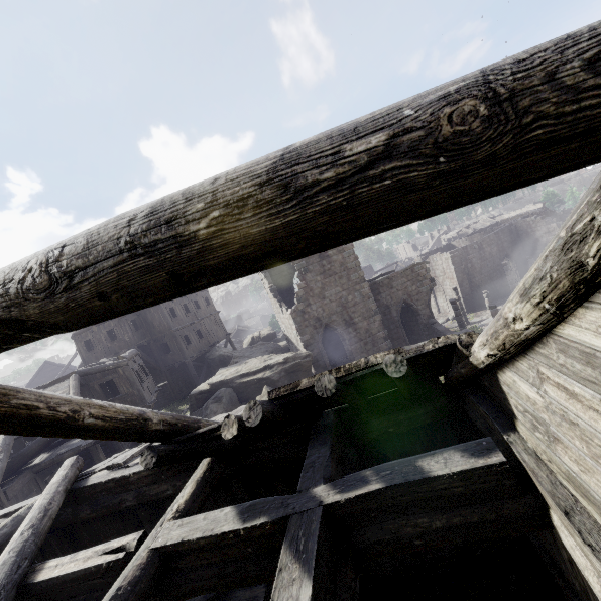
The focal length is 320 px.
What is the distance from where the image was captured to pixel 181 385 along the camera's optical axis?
28891 millimetres

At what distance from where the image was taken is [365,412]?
5912mm

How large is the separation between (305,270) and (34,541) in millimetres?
18161

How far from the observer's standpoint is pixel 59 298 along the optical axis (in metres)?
1.54

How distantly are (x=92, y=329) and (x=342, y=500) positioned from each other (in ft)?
93.2

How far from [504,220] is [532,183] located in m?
56.2

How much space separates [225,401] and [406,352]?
1648 centimetres

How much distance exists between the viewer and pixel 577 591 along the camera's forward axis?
162 inches

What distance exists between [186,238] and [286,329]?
23948 mm

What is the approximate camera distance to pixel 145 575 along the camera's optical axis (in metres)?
3.75

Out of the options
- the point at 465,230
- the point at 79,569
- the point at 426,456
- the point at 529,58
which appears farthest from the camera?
the point at 465,230

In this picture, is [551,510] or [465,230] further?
[465,230]

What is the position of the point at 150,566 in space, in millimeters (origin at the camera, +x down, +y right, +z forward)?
(3183, -1792, 3849)

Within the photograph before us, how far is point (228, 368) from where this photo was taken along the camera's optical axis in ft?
72.0

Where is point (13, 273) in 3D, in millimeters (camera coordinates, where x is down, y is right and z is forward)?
(-133, -1428, 1628)

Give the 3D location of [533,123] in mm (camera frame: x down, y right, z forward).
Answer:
(-546, 721, 994)

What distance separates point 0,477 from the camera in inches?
473

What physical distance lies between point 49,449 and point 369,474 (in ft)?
61.9

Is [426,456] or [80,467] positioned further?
[80,467]

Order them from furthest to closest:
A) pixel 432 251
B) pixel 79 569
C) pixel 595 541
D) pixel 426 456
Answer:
pixel 432 251, pixel 79 569, pixel 426 456, pixel 595 541

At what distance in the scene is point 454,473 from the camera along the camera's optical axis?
3.25 metres

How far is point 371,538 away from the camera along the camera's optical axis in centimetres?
348
